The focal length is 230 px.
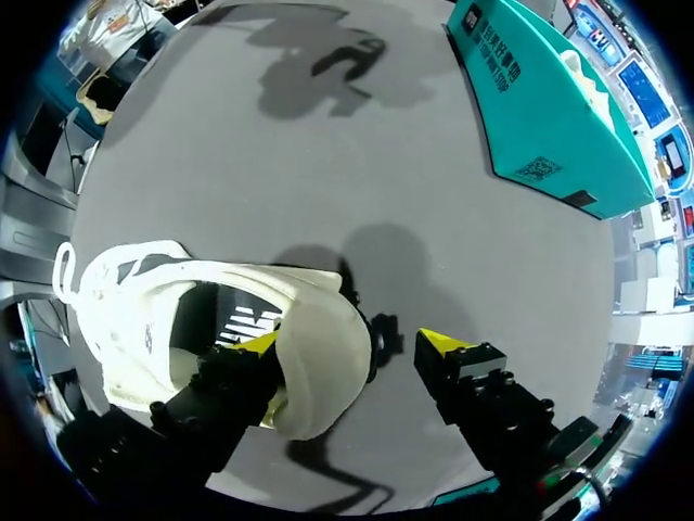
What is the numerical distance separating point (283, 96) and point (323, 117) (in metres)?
0.059

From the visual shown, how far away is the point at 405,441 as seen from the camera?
160 mm

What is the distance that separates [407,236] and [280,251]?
0.105 meters

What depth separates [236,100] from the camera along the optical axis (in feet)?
0.651

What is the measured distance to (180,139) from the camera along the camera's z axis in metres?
0.188

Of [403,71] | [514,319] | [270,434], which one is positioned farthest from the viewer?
[403,71]

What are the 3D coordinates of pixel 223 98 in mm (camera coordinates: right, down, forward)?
(-149, -181, 198)

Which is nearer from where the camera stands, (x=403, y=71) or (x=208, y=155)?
(x=208, y=155)

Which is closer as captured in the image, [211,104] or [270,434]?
[270,434]

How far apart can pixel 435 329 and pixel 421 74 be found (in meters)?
0.295

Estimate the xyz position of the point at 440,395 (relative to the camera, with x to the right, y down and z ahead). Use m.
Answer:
(0.037, 0.059, 0.075)

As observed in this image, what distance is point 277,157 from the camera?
0.191m

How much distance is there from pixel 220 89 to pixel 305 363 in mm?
308

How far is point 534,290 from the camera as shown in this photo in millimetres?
189

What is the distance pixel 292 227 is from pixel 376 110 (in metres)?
0.148

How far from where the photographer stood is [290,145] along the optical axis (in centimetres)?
19.3

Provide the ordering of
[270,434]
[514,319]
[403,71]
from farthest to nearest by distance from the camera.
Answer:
[403,71], [514,319], [270,434]

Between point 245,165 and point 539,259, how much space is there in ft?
1.062

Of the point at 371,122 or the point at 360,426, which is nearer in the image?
the point at 360,426

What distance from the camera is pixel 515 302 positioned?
186 mm

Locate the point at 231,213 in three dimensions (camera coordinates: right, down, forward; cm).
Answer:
(-10.3, -3.3, 18.1)

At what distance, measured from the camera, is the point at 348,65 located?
0.214m

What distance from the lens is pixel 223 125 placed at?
0.633 feet
